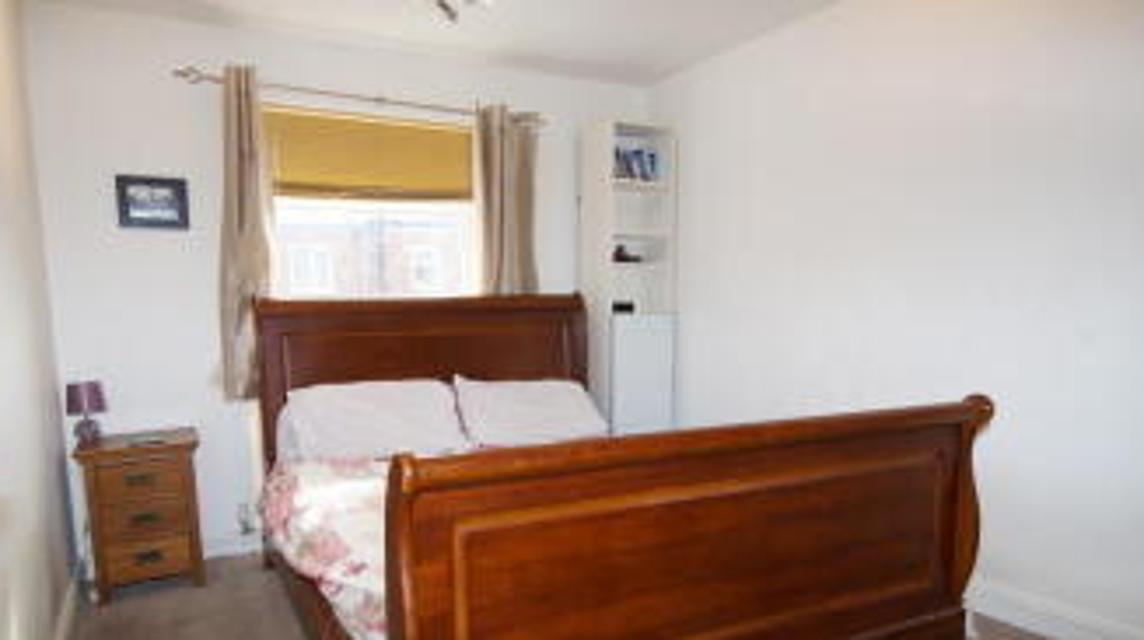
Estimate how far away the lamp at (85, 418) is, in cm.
280.3
